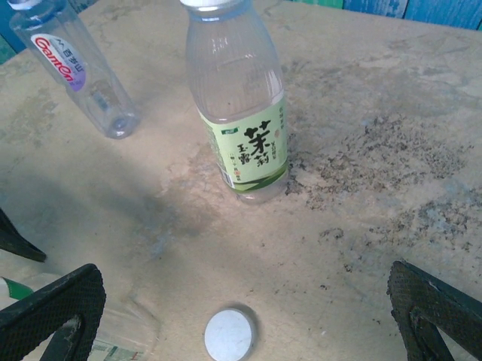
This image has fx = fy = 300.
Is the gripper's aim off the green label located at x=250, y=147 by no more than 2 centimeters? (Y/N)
Y
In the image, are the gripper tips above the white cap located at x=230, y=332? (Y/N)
Y
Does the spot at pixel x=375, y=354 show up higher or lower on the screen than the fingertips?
lower
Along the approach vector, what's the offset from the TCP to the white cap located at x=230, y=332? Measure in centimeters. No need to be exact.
approx. 7 centimeters
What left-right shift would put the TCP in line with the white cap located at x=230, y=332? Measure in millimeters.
11 millimeters left
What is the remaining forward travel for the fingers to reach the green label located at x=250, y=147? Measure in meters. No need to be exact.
approx. 0.13 meters
